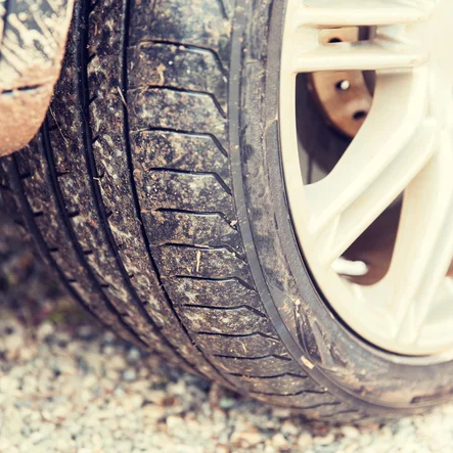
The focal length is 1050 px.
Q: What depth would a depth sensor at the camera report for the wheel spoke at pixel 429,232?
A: 714 millimeters.
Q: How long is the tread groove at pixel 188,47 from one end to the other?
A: 49 millimeters.
